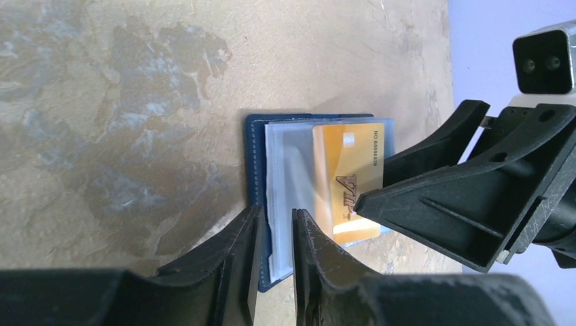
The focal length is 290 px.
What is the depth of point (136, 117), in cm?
12.1
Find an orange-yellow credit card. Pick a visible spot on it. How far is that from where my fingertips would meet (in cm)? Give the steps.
Where the fingertips would meet: pixel (277, 212), depth ≈ 14.8 cm
Orange-yellow credit card: pixel (348, 144), depth ≈ 19.8 cm
Ahead = object depth − fingertip depth = 19.8 − 14.8 = 5.0 cm
Right of the fingertips ≈ 4.6 cm
Down from the fingertips ≈ -3.8 cm
Straight-line distance = √(ahead² + right² + down²) = √(5.0² + 4.6² + (-3.8)²) = 7.8 cm
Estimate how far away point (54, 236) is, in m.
0.101
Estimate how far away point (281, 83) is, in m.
0.188
